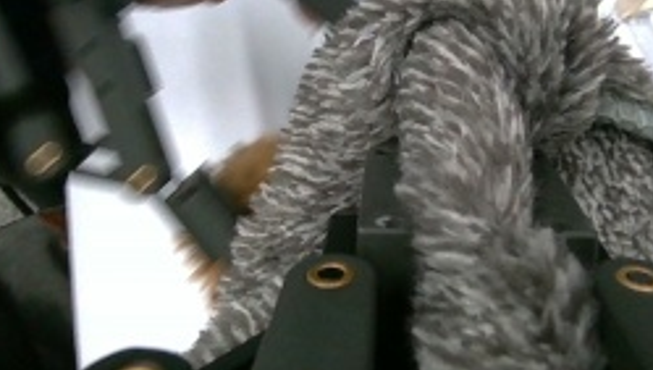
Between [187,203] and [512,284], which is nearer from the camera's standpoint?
[512,284]

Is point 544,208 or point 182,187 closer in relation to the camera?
point 544,208

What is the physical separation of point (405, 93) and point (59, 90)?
0.321 feet

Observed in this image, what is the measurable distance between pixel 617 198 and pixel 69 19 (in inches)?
4.98

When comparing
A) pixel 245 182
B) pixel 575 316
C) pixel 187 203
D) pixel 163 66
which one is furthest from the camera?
pixel 163 66

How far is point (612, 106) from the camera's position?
0.326 ft

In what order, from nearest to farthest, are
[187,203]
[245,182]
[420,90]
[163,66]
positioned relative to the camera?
[420,90] < [187,203] < [245,182] < [163,66]

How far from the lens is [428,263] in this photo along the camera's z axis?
7.5 cm

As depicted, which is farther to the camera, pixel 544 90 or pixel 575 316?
pixel 544 90

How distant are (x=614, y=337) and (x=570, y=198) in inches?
1.14

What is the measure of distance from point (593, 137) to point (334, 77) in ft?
0.167

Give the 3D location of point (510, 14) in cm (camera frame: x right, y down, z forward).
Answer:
(2.8, -2.6, 8.3)

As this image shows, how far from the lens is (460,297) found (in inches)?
2.74

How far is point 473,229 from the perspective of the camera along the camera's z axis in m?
0.073

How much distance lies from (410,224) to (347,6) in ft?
0.271

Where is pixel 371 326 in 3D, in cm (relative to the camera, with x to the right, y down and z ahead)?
(0.5, 1.5, 6.3)

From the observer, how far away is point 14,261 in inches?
14.60

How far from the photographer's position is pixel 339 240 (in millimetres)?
89

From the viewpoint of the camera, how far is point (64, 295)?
35.2 cm

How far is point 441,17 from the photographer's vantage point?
0.281ft

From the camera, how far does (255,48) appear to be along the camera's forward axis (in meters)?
0.292

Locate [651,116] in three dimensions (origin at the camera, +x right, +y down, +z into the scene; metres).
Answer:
(0.060, -0.012, 0.098)

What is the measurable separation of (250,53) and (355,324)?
0.806ft
